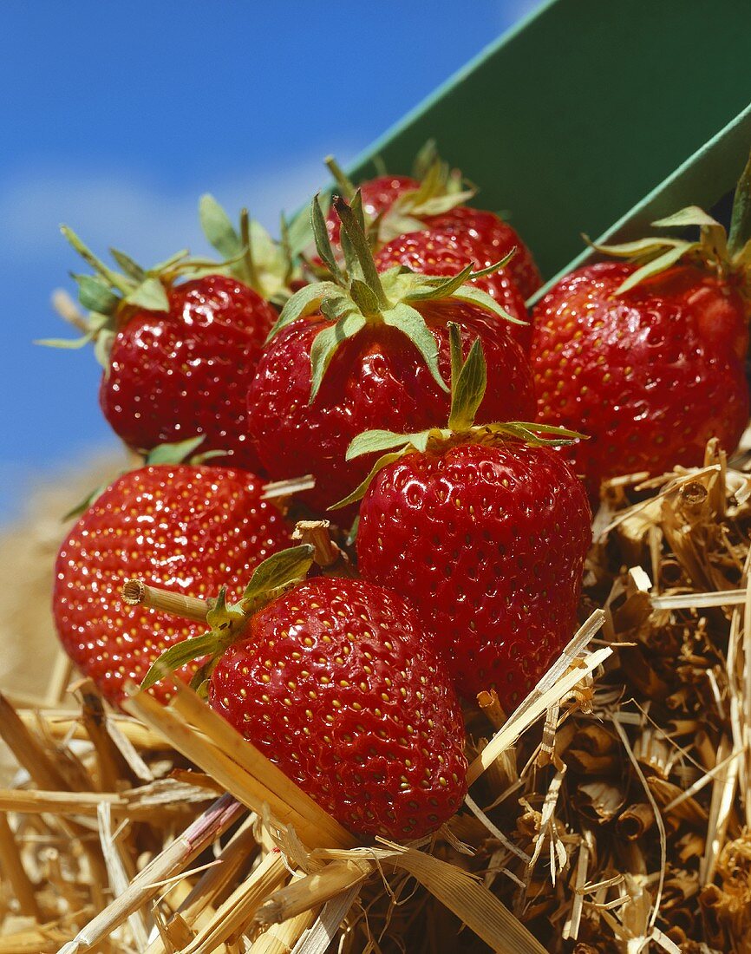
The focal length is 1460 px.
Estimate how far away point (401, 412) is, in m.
0.233
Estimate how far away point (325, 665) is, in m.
0.209
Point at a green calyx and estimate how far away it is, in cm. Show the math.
Location: (374, 294)
Edges: (302, 288), (523, 323)
Span in pixels = √((523 - 302)² + (323 - 288)²) = 224 px
Real span ≈ 3.7 cm
Depth = focal length × real span / span in pixels = 1460 × 3.7 / 224 = 24.1 cm
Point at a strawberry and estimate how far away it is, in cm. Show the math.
Location: (479, 538)
Edges: (453, 329), (522, 695)
Span in pixels = √((522 - 453)² + (695 - 329)²) = 372 px
Real span ≈ 5.6 cm
Depth = focal length × real span / span in pixels = 1460 × 5.6 / 372 = 22.0 cm
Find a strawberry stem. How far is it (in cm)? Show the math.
Location: (361, 250)
Edges: (338, 196), (386, 308)
Span in pixels = √((386 - 338)² + (308 - 196)²) = 122 px
Real span ≈ 2.0 cm
Depth = focal length × real span / span in pixels = 1460 × 2.0 / 122 = 23.9 cm
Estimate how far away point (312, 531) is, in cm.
23.3
